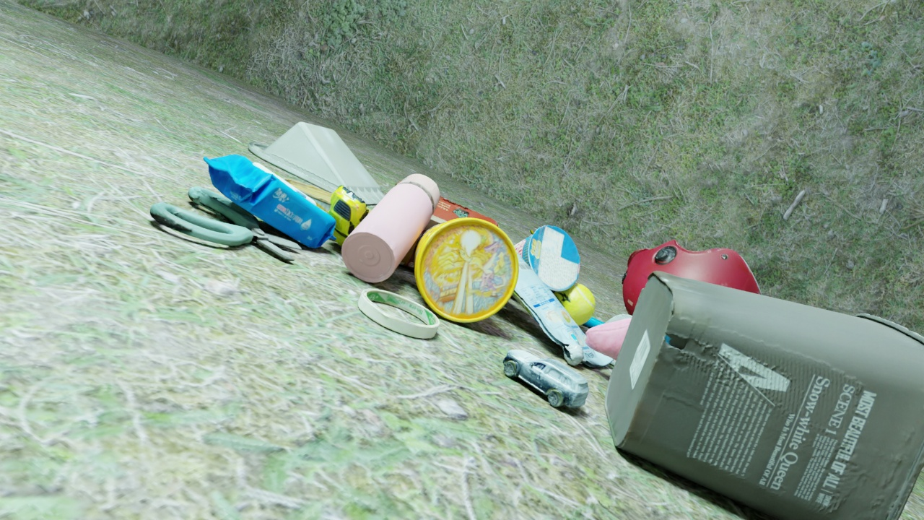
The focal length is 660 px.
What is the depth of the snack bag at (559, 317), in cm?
85.5
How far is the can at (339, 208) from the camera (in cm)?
90.0
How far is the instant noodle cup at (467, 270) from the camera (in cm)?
79.4
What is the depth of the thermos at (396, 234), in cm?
82.4
